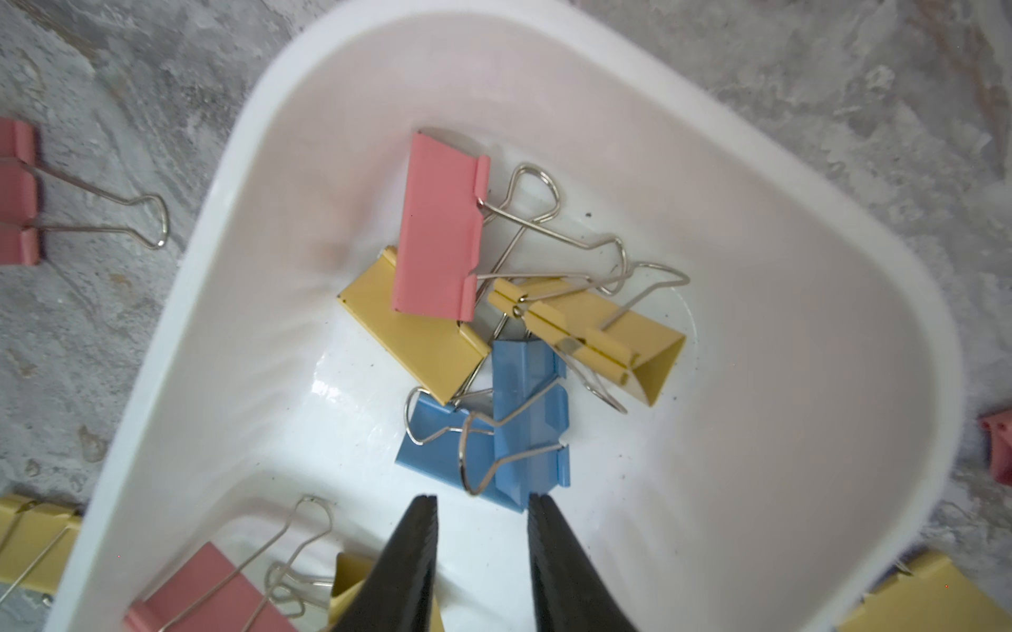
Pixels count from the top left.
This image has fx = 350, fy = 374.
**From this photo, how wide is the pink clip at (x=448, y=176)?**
1 inch

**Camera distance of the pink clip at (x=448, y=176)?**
4 inches

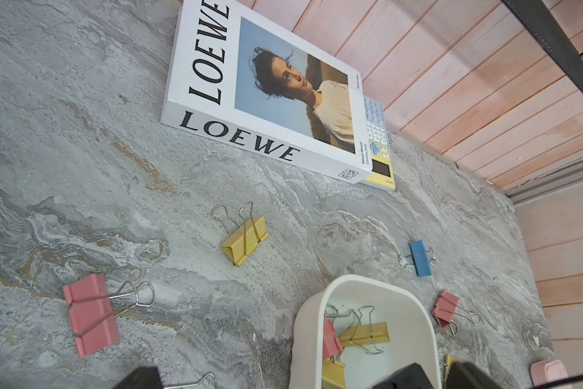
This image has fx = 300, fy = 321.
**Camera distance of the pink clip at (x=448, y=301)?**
18 inches

